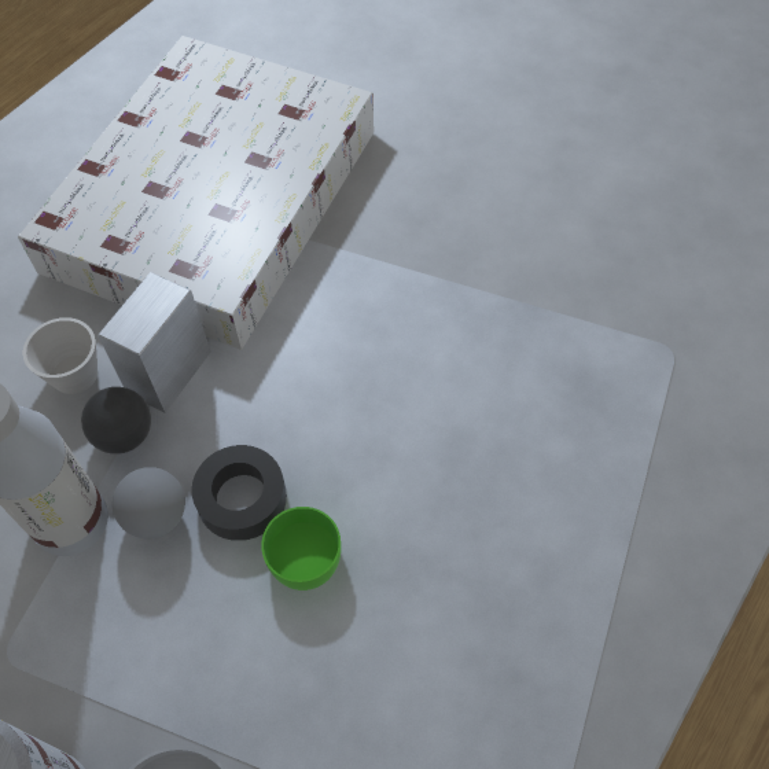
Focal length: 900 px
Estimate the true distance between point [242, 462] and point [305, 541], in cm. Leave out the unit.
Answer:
6.3
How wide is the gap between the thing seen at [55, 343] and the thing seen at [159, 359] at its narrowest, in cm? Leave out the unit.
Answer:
1.8
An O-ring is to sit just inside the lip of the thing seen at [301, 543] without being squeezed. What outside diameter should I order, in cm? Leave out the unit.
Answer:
4.4
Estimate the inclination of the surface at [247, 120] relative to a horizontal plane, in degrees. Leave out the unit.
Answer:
0
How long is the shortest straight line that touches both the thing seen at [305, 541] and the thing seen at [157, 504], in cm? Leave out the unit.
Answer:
5.2
